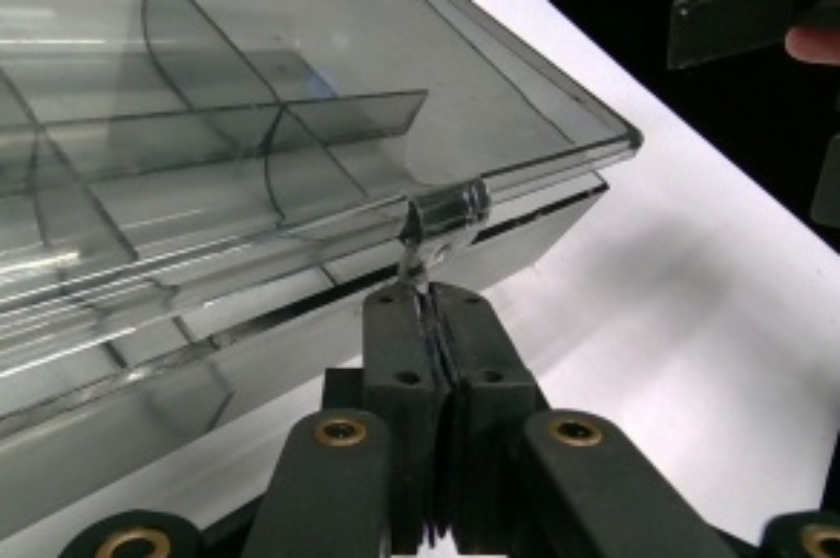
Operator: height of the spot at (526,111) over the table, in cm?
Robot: 4.4 cm.
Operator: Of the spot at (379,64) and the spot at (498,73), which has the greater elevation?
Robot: The spot at (498,73).
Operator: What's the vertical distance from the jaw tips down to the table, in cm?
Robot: 3.4 cm.
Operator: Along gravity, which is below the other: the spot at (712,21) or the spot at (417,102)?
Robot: The spot at (417,102).
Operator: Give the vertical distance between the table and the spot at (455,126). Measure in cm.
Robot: 2.6 cm.
